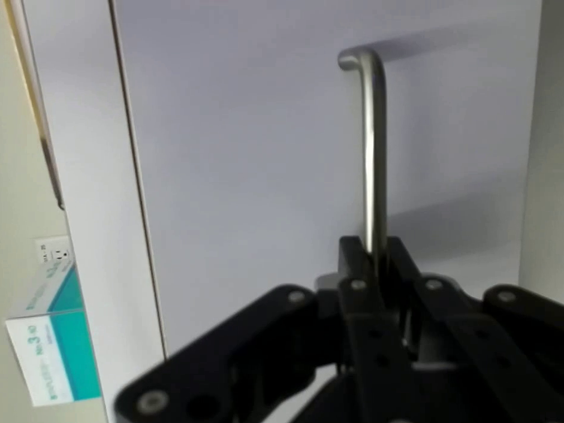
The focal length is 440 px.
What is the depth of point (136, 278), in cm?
24.1
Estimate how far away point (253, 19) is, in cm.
16.6
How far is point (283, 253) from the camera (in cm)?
19.2
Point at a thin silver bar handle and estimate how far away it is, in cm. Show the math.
Pixel: (373, 150)
Endpoints: (358, 47), (386, 243)
Span in pixels = √((386 - 358)² + (243 - 47)²) = 198 px
True span ≈ 7.3 cm
Distance from the camera = focal length · true span / span in pixels = 440 · 7.3 / 198 = 16.2 cm
